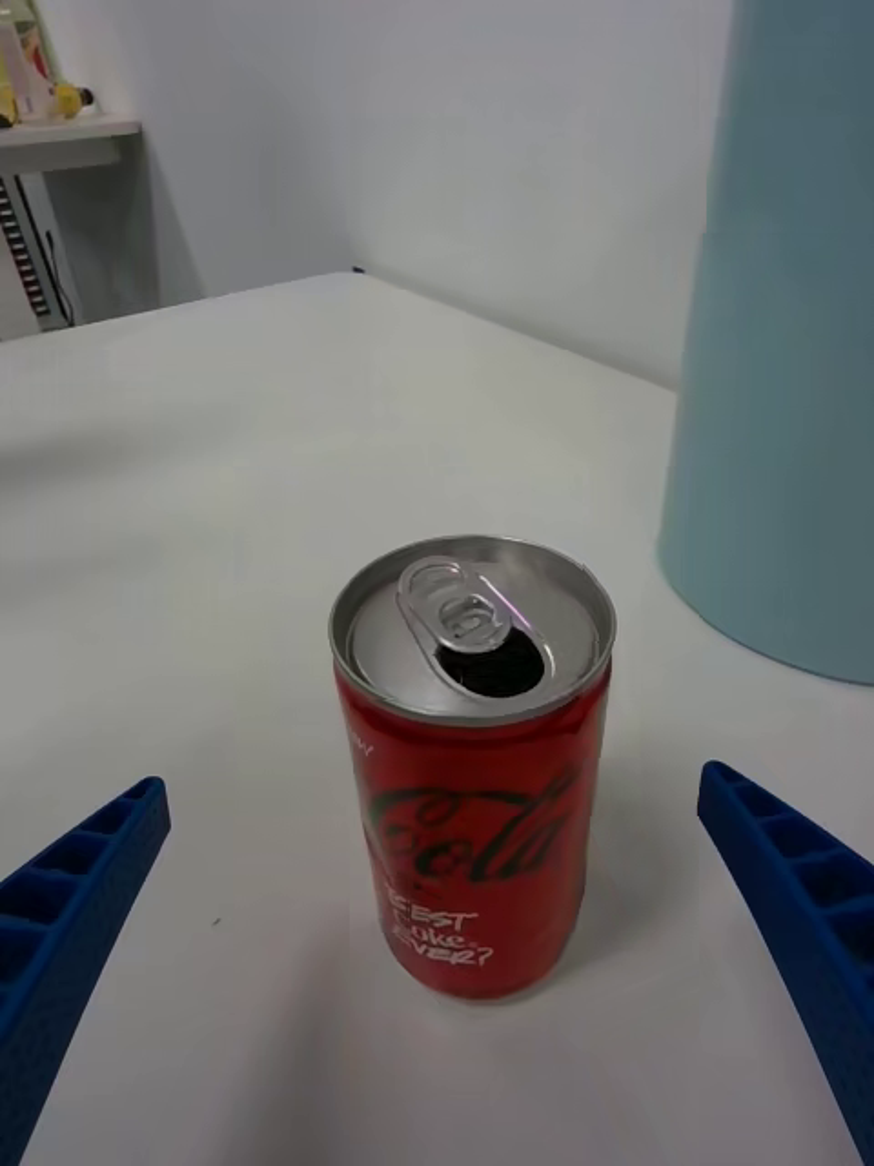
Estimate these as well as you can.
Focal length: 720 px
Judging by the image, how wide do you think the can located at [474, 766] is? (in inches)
1.9 in
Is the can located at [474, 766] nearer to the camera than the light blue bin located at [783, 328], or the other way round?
the can
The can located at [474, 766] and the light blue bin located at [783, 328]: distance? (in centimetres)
16.9 cm
